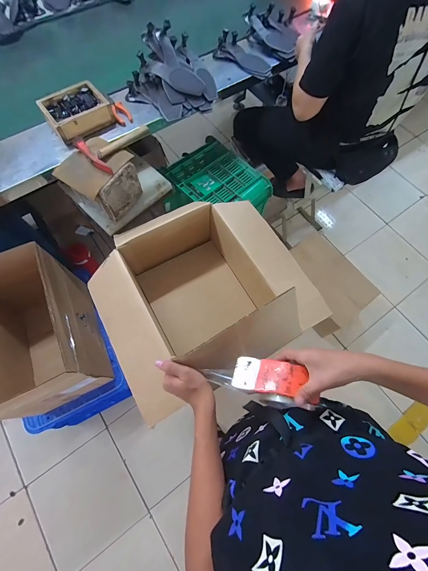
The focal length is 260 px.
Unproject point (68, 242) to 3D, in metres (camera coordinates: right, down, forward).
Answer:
(-0.836, -0.244, 1.506)

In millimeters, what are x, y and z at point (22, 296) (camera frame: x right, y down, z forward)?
(-734, 43, 1001)

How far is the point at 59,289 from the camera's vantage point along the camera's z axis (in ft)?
2.917

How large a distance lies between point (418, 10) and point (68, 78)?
131.6 centimetres

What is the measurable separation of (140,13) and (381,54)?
114.0cm

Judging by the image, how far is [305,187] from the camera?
123.5cm

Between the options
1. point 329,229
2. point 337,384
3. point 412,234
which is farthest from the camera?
point 329,229

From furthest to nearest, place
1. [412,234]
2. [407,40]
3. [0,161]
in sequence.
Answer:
[412,234] → [0,161] → [407,40]

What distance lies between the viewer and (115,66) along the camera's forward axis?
1263 mm

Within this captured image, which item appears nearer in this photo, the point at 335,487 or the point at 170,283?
the point at 335,487

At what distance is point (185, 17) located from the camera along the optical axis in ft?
4.282

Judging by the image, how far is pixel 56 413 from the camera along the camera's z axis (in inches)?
38.33

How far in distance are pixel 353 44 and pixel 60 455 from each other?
188.9cm

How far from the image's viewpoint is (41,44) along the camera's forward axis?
111.0 centimetres

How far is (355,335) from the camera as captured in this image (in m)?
1.369

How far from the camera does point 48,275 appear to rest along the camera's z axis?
83.9 centimetres

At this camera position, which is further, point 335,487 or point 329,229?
point 329,229

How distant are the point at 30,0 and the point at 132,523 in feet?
7.147

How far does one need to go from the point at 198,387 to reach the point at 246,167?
913 mm

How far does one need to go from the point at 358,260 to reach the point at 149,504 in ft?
5.603

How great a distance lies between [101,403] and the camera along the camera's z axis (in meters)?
1.101

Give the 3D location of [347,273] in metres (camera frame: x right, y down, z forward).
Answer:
(0.647, -0.056, 1.265)
